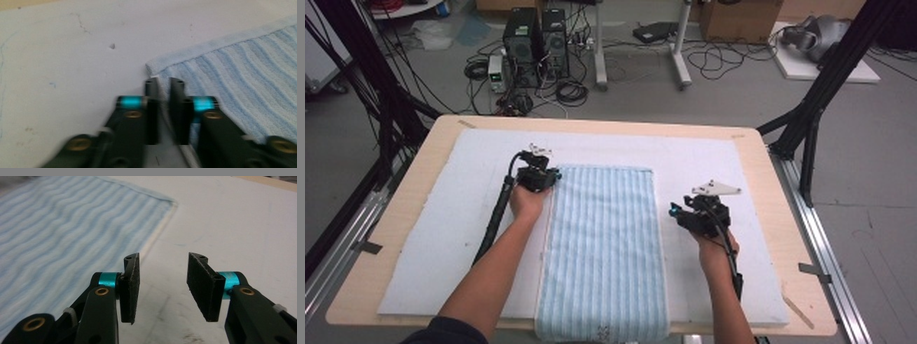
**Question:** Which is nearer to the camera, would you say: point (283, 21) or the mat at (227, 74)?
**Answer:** the mat at (227, 74)

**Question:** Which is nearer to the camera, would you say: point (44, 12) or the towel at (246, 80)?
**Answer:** the towel at (246, 80)

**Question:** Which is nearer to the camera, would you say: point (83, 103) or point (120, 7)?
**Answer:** point (83, 103)

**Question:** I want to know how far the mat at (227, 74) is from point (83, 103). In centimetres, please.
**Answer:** 12 cm

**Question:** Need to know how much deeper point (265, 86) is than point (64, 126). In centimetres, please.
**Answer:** 2 cm

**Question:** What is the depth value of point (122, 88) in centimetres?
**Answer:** 12 cm

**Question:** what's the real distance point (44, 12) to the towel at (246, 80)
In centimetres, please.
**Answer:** 22 cm

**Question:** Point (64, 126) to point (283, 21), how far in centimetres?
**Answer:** 24 cm

